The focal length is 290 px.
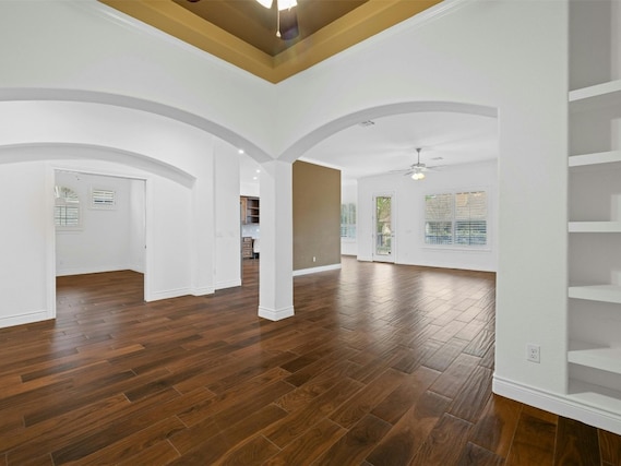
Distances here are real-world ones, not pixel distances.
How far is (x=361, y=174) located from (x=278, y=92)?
21.7 ft

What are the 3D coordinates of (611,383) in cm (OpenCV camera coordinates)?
(201, 101, 206)

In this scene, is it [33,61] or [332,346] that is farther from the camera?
[332,346]

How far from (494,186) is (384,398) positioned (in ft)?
26.5

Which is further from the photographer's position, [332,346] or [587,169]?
[332,346]

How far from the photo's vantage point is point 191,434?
5.68ft

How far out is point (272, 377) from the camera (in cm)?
243

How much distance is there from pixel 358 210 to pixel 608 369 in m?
9.18

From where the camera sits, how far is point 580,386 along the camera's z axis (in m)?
2.07

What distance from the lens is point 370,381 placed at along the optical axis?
7.84 ft

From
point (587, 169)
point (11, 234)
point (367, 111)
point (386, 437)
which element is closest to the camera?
point (386, 437)

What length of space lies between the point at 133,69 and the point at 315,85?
184 cm

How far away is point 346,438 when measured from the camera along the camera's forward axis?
1.74m

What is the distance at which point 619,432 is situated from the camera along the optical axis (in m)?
1.84

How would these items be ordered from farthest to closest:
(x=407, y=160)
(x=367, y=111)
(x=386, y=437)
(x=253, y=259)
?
(x=253, y=259) > (x=407, y=160) > (x=367, y=111) > (x=386, y=437)

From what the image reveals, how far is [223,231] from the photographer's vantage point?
5984 millimetres

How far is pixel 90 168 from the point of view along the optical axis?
4.29 meters

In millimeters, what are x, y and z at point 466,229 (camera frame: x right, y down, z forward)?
(4567, -99, 8789)

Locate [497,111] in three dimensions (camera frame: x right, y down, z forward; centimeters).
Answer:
(139, -91, 225)

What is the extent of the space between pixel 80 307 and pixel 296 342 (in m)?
3.79

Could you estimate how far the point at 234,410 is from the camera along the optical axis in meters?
1.97

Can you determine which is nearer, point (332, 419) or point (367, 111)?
point (332, 419)

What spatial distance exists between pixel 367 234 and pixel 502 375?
8512mm
